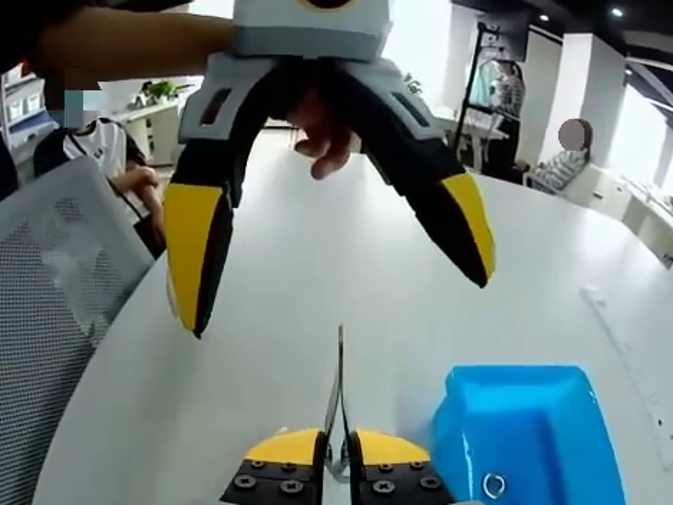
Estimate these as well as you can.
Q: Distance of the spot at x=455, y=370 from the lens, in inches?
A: 6.3
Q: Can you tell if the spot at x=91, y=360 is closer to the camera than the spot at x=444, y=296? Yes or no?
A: yes
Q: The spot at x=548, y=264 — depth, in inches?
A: 14.9
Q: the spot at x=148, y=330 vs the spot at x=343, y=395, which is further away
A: spot at x=148, y=330
